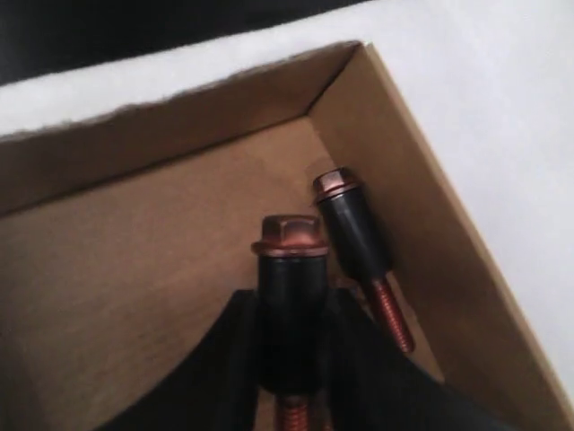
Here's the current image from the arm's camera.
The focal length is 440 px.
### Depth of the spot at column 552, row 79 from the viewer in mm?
247

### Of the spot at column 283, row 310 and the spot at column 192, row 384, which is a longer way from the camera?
spot at column 283, row 310

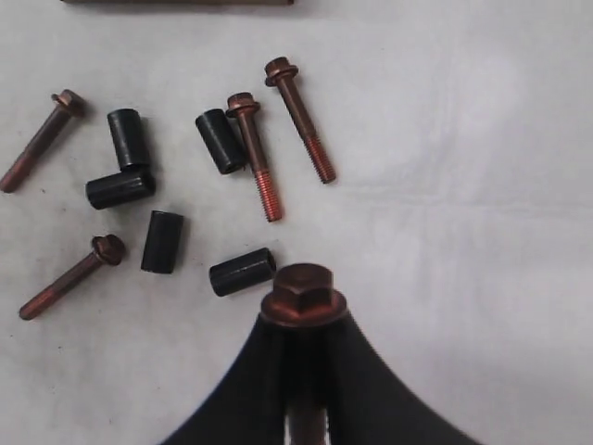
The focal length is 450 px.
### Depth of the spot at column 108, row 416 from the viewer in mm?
267

